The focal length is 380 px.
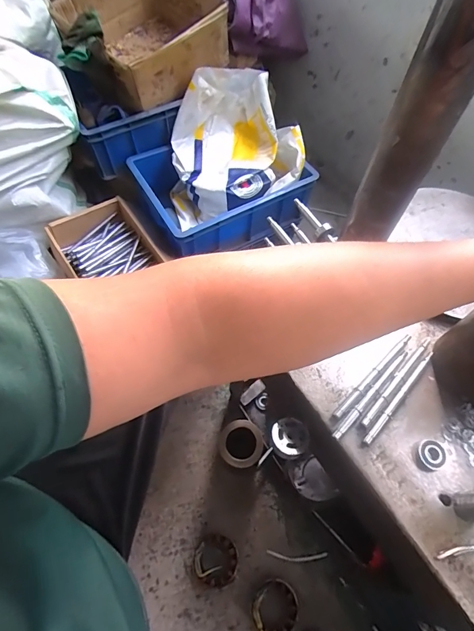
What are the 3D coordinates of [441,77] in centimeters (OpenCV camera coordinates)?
(17.4, -20.3, 30.4)

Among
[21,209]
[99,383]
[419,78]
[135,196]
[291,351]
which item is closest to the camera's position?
[99,383]

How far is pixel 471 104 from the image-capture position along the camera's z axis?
2.787ft

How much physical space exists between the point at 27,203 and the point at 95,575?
767 mm

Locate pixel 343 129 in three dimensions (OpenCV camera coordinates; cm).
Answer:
(34.3, -60.1, 116.8)

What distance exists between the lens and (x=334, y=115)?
114.9cm

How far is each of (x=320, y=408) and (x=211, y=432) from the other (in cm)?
46.2

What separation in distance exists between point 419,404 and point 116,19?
1.102m

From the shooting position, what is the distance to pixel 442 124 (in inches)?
13.63

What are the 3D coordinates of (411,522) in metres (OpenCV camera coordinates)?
(0.196, 0.231, 0.435)

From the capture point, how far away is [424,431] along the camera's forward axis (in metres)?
0.480

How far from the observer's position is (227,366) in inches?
10.25

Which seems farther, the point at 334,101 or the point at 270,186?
the point at 334,101

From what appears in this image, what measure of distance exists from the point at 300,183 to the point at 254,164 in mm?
134

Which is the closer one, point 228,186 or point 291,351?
point 291,351

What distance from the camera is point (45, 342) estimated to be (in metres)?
0.204

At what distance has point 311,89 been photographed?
1229 mm

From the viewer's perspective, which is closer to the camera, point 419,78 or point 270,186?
point 419,78

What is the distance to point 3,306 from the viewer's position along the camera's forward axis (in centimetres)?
20.5

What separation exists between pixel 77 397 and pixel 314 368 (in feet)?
1.194

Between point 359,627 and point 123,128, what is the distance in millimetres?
1124

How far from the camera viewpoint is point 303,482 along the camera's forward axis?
82.3cm

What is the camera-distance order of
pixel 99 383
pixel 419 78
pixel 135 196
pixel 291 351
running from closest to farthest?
1. pixel 99 383
2. pixel 291 351
3. pixel 419 78
4. pixel 135 196
